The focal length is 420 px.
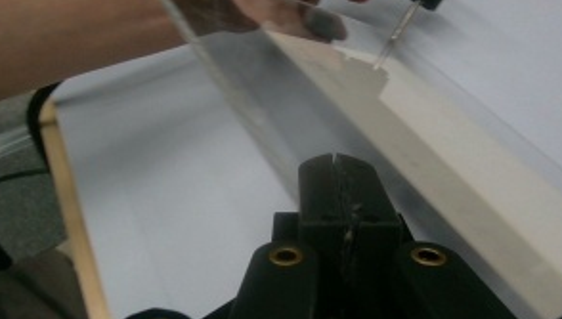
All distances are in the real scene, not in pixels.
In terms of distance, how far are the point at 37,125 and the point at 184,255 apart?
0.203 m

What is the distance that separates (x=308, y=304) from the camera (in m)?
0.061

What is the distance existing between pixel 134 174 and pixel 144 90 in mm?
94

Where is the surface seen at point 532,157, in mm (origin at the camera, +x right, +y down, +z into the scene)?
(180, -1, 292)

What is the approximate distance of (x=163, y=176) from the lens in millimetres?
318

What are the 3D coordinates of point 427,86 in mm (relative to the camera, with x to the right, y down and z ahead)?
(122, -60, 344)

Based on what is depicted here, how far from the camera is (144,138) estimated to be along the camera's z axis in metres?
0.344

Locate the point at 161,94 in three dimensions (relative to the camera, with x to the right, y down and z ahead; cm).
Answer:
(-10.6, -5.8, 37.3)

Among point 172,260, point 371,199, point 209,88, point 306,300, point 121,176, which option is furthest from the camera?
point 209,88

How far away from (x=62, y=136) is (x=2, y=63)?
0.121 meters

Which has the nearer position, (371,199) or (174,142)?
(371,199)

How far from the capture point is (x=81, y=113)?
14.56 inches

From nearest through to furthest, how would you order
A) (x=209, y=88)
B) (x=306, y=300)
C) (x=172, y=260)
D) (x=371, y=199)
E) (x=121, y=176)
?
(x=306, y=300), (x=371, y=199), (x=172, y=260), (x=121, y=176), (x=209, y=88)

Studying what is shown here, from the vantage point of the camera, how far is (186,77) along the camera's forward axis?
0.384 m

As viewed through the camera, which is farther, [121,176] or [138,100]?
[138,100]

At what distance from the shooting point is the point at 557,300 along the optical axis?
0.228 metres

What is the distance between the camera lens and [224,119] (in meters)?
0.347

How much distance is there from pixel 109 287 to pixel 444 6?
384 millimetres

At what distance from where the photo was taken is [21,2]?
240 mm

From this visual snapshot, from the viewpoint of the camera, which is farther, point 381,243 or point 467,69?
point 467,69

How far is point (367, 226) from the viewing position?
78mm

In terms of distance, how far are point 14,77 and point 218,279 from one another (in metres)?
0.174

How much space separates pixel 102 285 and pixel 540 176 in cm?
30.5
